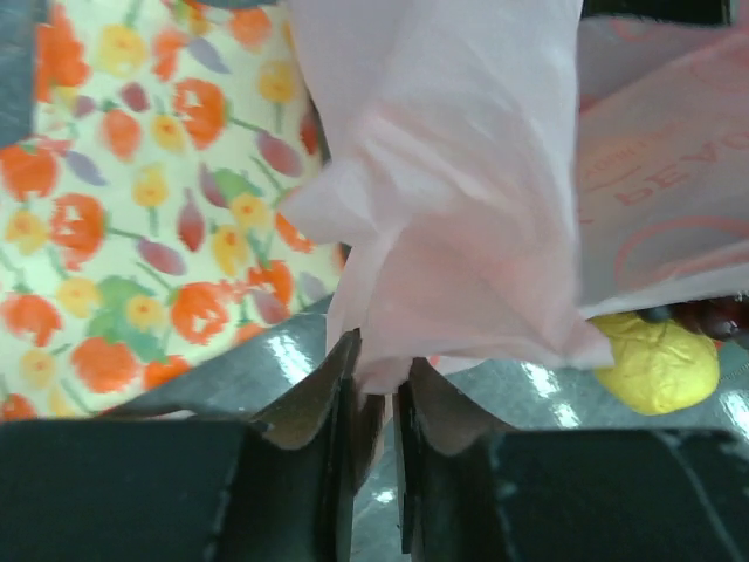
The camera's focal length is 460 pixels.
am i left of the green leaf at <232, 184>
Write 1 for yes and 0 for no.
0
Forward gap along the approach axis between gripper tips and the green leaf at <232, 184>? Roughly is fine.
6 inches
